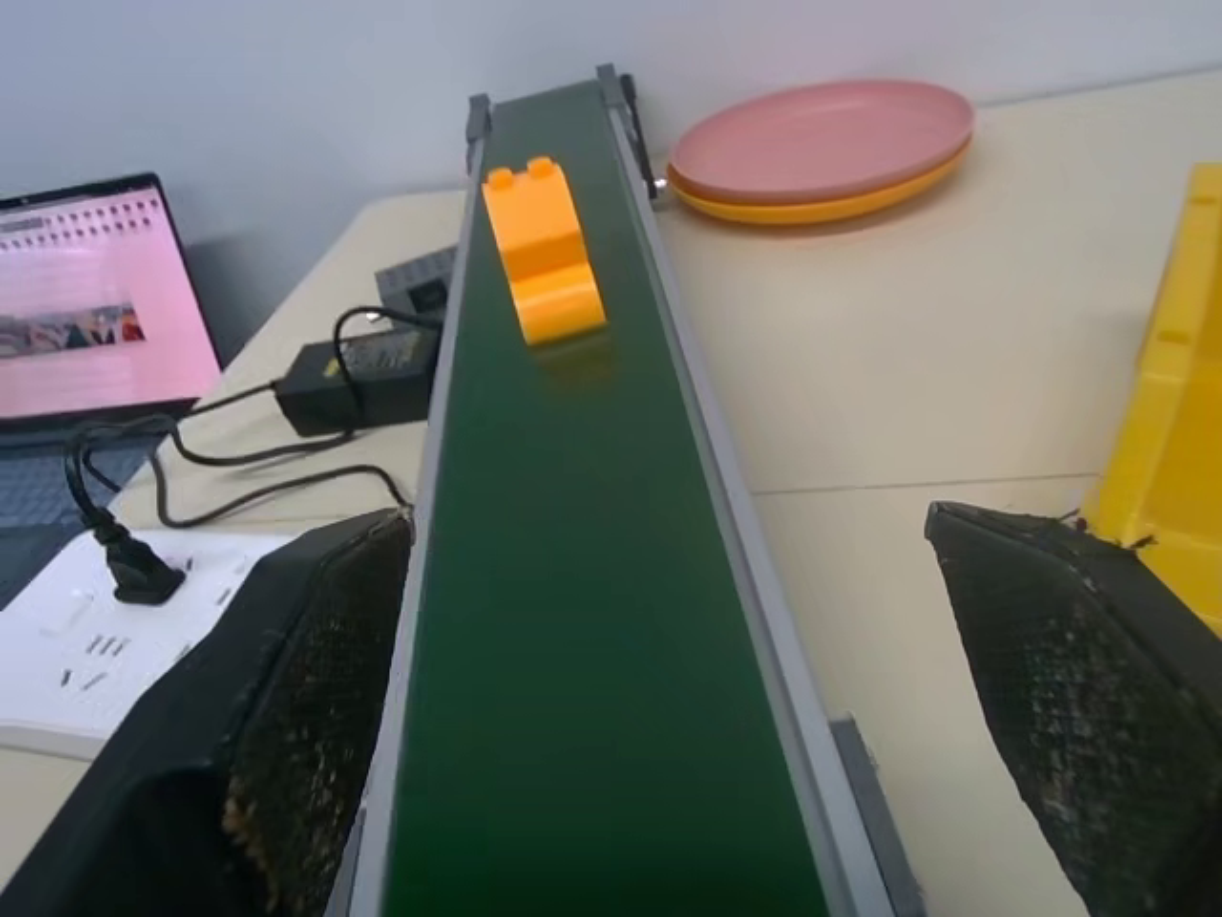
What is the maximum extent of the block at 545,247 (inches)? 2.7 inches.
